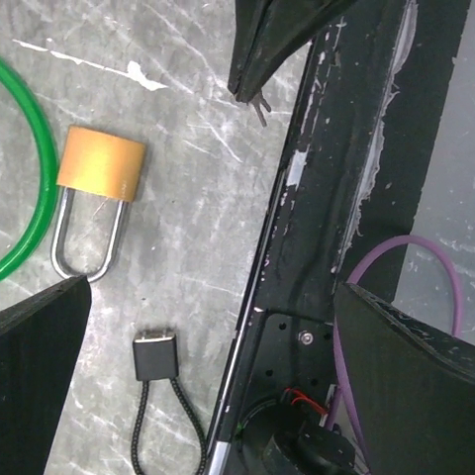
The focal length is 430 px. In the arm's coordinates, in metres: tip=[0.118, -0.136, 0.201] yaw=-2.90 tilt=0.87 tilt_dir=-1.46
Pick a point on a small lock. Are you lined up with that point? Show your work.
Small lock: pixel (100, 165)
Where the gripper would land, going straight down: (184, 256)
Error right in the image ≈ -0.063 m
Error up in the image ≈ 0.066 m
Image right, in the arm's axes = (cos(yaw), sin(yaw)) = (cos(-2.90), sin(-2.90)) = (-0.971, -0.239)
Image up, in the arm's axes = (-sin(yaw), cos(yaw)) = (0.239, -0.971)
Move = error right × image right + error up × image up = -0.063 × (-0.971, -0.239) + 0.066 × (0.239, -0.971) = (0.077, -0.049) m
New position = tip + move = (0.118, -0.136) + (0.077, -0.049) = (0.195, -0.185) m
Distance to move = √(0.077² + (-0.049)²) = 0.091 m
Lined up (within 0.02 m)? 0.091 ≥ 0.02, so no
